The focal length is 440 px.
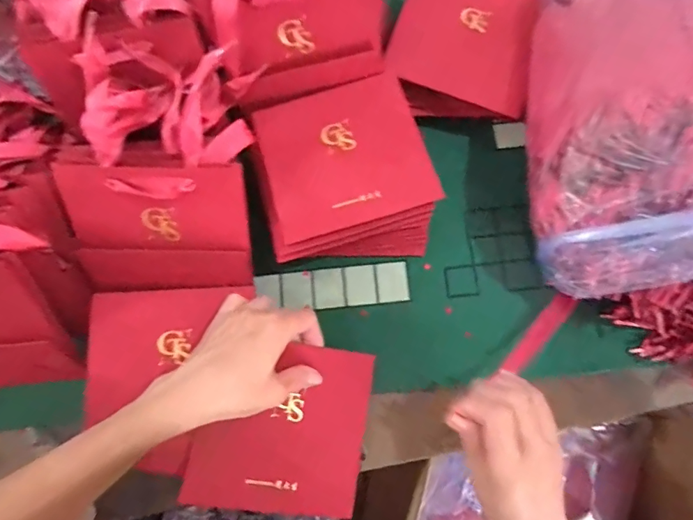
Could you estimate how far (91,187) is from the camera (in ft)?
1.176

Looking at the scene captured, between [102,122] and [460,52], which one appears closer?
[102,122]

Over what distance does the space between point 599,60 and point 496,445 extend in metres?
0.298

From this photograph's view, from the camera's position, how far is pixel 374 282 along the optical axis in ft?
1.394

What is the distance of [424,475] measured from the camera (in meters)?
0.627

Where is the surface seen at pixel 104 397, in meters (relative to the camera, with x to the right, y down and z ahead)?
(-0.200, 0.115, 0.367)

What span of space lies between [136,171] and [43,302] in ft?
0.457

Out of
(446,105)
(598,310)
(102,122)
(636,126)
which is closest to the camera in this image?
(636,126)

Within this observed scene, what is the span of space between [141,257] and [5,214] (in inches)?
3.78

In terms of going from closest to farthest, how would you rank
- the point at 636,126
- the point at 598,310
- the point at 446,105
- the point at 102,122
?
the point at 636,126
the point at 102,122
the point at 598,310
the point at 446,105

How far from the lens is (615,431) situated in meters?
0.668

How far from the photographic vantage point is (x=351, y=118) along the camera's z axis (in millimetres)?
412

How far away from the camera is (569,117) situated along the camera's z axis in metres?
0.343

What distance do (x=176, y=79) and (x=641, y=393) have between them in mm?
481

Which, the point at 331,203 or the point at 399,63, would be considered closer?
the point at 331,203

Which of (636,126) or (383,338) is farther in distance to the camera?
(383,338)

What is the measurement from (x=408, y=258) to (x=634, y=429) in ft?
1.809

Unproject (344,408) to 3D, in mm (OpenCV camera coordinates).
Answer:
(-2, 133, 382)

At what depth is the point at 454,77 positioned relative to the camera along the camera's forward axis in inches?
17.22

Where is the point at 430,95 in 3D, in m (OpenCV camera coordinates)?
(0.083, -0.160, 0.438)

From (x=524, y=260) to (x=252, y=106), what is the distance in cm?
29.7

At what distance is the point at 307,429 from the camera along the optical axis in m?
0.374

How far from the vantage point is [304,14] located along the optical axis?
0.390m
